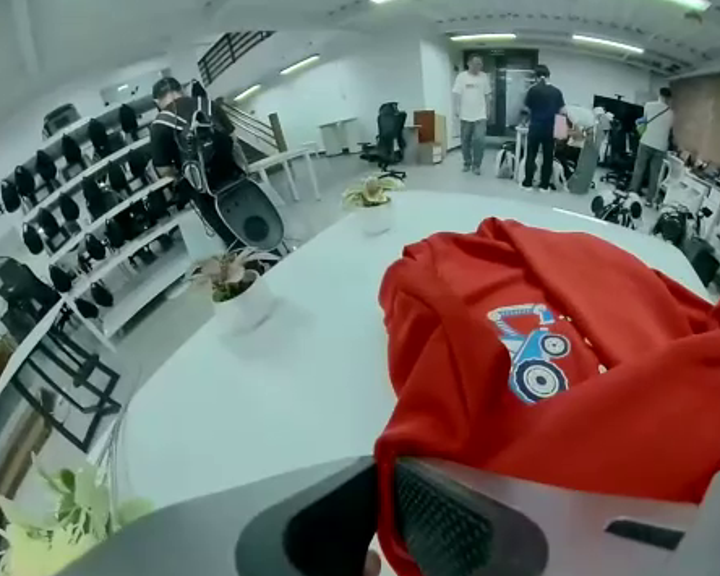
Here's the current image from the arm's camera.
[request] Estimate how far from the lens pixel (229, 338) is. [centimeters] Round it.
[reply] 25
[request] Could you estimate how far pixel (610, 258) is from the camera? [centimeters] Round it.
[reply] 20
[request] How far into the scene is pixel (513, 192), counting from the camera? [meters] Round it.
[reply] 2.84
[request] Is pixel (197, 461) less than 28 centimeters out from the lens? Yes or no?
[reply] yes
